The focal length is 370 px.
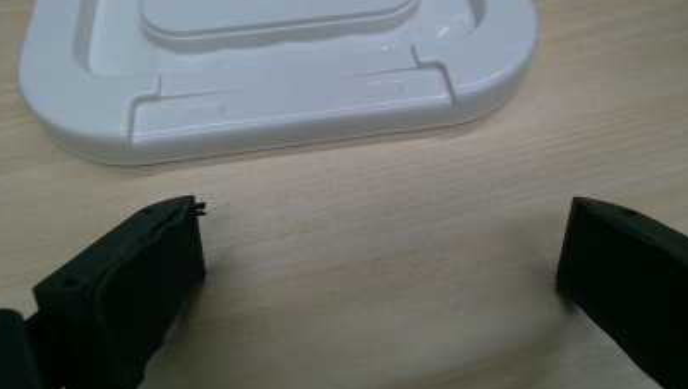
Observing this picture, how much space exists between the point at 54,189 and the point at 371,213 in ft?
0.316

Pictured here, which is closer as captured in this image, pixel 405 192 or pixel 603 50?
pixel 405 192

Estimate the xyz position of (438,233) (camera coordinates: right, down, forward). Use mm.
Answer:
(27, 11, 104)

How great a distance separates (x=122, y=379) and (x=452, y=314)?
72mm

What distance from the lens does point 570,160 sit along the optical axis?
0.114 m

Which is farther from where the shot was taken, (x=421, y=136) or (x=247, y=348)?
(x=421, y=136)

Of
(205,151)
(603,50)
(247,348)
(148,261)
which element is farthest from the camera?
(603,50)

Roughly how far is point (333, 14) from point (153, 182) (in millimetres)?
81

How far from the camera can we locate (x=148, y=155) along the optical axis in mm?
112

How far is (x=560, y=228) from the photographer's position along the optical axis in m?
0.104

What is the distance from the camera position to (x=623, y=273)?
71 mm

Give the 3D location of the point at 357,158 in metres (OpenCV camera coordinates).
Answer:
(0.004, -0.011, 0.115)

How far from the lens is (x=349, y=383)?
0.089 meters

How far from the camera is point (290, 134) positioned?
113mm

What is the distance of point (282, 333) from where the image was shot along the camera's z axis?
9.4 centimetres

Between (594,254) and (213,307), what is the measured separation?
9.0cm

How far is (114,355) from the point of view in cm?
5.9
